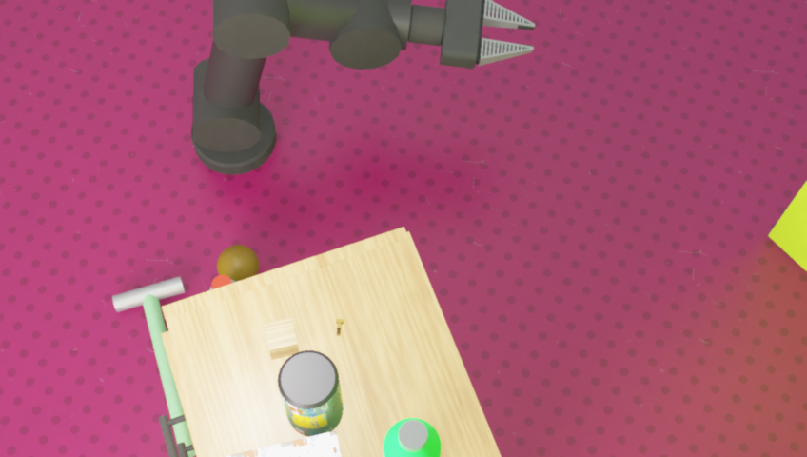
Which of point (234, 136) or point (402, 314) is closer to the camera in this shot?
point (402, 314)

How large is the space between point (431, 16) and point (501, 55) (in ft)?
0.40

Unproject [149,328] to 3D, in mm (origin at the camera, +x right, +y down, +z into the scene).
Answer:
(-397, 157, 1766)

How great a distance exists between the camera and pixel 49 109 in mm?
1958

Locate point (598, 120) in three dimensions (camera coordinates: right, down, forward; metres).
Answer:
(0.337, -0.187, 1.956)

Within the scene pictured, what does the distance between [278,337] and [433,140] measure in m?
0.70

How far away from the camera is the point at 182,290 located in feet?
5.89

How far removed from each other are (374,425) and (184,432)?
0.48 m

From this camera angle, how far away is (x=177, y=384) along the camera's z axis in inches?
53.21

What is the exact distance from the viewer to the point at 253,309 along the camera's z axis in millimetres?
1373

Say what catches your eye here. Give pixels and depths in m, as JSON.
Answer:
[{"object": "bottle", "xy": [412, 439], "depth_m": 1.151}, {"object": "can", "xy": [311, 392], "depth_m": 1.202}]

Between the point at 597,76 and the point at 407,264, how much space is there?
29.59 inches

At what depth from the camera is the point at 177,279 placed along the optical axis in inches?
70.69

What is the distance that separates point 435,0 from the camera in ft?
6.77

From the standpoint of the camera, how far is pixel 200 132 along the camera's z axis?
5.885 feet

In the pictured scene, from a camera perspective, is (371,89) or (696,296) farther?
(371,89)

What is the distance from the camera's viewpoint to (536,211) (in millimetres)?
1880

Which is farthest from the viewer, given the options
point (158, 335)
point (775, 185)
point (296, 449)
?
point (775, 185)
